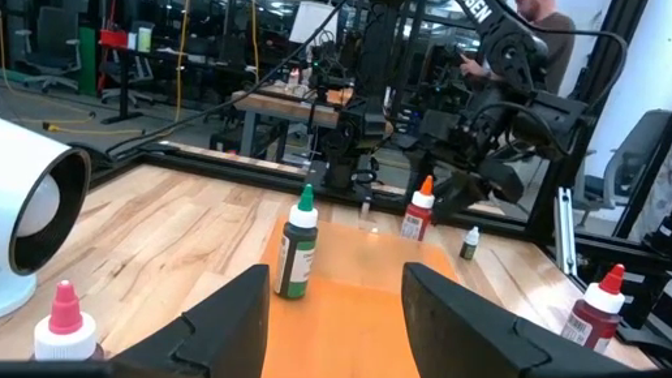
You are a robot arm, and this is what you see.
Input: To avoid crossing, the arm entering from the image's right edge should take which object, the green bottle at column 300, row 237 or the pink-topped bottle at column 65, row 330?
Output: The green bottle
Input: Lowering the maximum range of a depth filter until one of the green bottle at column 300, row 237 or the pink-topped bottle at column 65, row 330 is dropped, which goes first?
Output: The green bottle
Input: If the items were listed from top to bottom as they appear in the image, would the pink-topped bottle at column 65, row 330 come after the green bottle at column 300, row 237?
Output: Yes
Input: If an outpainting tool extended the scene outward past the green bottle at column 300, row 237, away from the pink-topped bottle at column 65, row 330, which border would grow, right or left?
Output: Right
